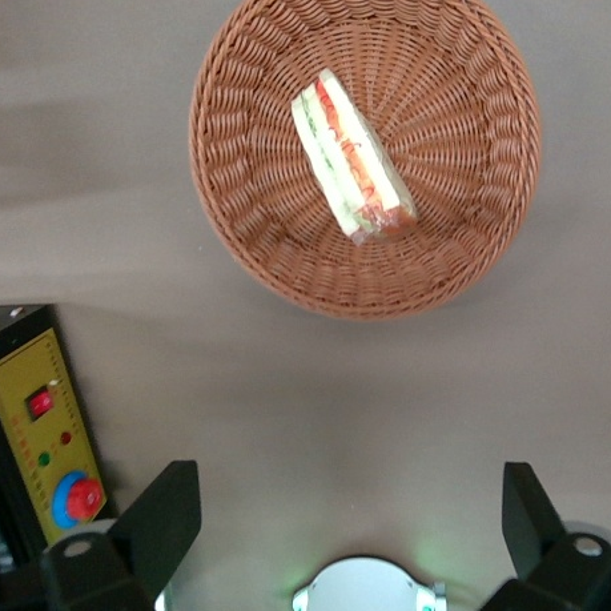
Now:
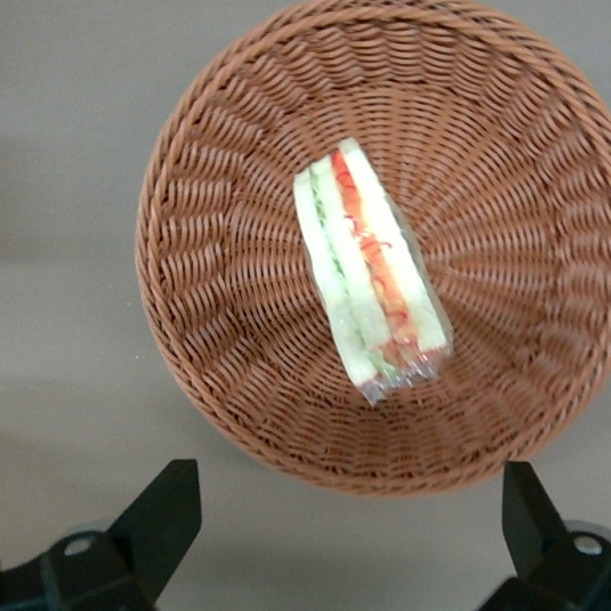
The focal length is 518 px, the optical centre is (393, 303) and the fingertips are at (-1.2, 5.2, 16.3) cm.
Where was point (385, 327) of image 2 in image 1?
[363, 198]
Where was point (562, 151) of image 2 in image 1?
[478, 58]
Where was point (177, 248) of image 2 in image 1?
[218, 164]
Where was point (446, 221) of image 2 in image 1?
[403, 121]
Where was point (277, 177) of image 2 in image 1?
[279, 104]
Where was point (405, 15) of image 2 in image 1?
out of view
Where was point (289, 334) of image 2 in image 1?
[304, 217]
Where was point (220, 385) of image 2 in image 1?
[262, 256]
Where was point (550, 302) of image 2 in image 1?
[486, 171]
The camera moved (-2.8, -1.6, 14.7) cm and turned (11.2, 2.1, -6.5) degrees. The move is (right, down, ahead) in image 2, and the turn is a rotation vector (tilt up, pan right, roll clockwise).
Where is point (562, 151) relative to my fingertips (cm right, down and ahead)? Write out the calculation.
In image 1: (478, 58)
Lens distortion: small
Corrected for the turn = (478, 58) rotated by (-11.2, -2.1, 6.5) degrees = (473, 183)
Shift in x = 473 - 562 = -89 px
Pixels from centre = 473 - 393 = 80 px
Depth = (focal length * move right - pixels from centre * move ahead) / shift = (518 * (-2.8) - 80 * 14.7) / (-89) = (-1450.4 - 1176) / (-89) = -2626.4 / (-89) = 29.5 cm
Right of the camera = (x - centre x) * depth / focal length = (562 - 393) * 29.5 / 518 = 9.6 cm
Down from the camera = (y - centre y) * depth / focal length = (151 - 303) * 29.5 / 518 = -8.7 cm
Offset = (right, down, depth) - fingertips = (9.6, -8.7, 29.5) - (-1.2, 5.2, 16.3) = (10.8, -13.9, 13.2) cm
Between the fingers? no
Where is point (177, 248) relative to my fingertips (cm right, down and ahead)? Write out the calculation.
In image 1: (218, 164)
Lens distortion: small
Corrected for the turn = (218, 164) rotated by (-11.2, -2.1, 6.5) degrees = (214, 248)
Shift in x = 214 - 177 = 37 px
Pixels from centre = 214 - 393 = -179 px
Depth = (focal length * move right - pixels from centre * move ahead) / shift = (518 * (-2.8) - (-179) * 14.7) / 37 = (-1450.4 - (-2631.3)) / 37 = 1180.9 / 37 = 31.9 cm
Right of the camera = (x - centre x) * depth / focal length = (177 - 393) * 31.9 / 518 = -13.3 cm
Down from the camera = (y - centre y) * depth / focal length = (248 - 303) * 31.9 / 518 = -3.4 cm
Offset = (right, down, depth) - fingertips = (-13.3, -3.4, 31.9) - (-1.2, 5.2, 16.3) = (-12.1, -8.6, 15.6) cm
Between the fingers? no
